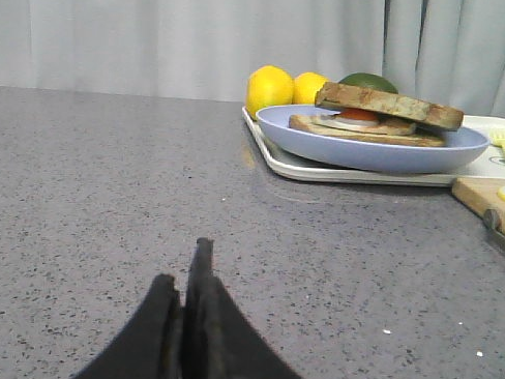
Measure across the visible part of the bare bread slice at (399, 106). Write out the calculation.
Actual size ≈ 13.7 cm
Edge pixels: (317, 92), (462, 118)
Apparent size = √((462 - 317)² + (118 - 92)²) = 147 px
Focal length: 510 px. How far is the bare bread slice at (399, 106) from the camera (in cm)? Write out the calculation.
Depth = focal length · actual size / apparent size = 510 · 13.7 / 147 = 47.5 cm
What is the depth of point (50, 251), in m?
0.321
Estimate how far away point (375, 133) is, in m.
0.498
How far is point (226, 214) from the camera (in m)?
0.387
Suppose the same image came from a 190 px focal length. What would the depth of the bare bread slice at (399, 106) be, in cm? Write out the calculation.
Depth = focal length · actual size / apparent size = 190 · 13.7 / 147 = 17.7 cm
